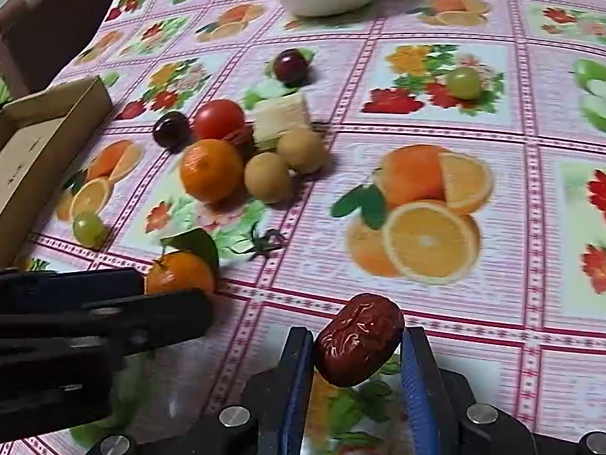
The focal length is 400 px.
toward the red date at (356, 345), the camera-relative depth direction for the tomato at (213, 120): closer
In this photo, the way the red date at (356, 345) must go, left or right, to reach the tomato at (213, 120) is left.
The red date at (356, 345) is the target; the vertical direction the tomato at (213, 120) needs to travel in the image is down.
